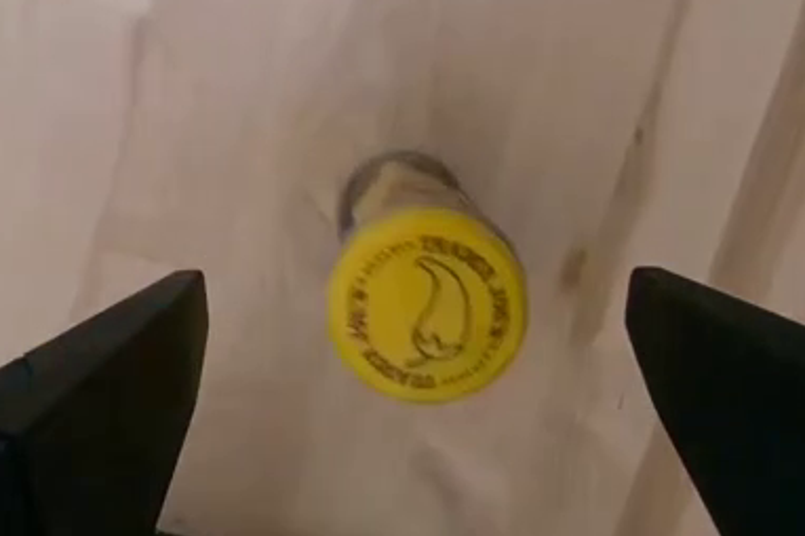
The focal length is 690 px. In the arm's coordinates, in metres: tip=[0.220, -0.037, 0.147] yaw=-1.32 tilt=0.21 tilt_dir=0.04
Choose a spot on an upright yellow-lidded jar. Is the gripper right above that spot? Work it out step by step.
Upright yellow-lidded jar: pixel (428, 309)
Going straight down, the gripper lands at: (382, 241)
Error right in the image ≈ 0.010 m
Error up in the image ≈ -0.016 m
Image right, in the arm's axes = (cos(yaw), sin(yaw)) = (cos(-1.32), sin(-1.32)) = (0.248, -0.969)
Image up, in the arm's axes = (-sin(yaw), cos(yaw)) = (0.969, 0.248)
Move = error right × image right + error up × image up = 0.010 × (0.248, -0.969) + (-0.016) × (0.969, 0.248) = (-0.013, -0.014) m
Target = tip + move = (0.220, -0.037) + (-0.013, -0.014) = (0.207, -0.051) m
Length of the move = √((-0.013)² + (-0.014)²) = 0.019 m
Lined up (within 0.02 m)? 0.019 < 0.02, so yes
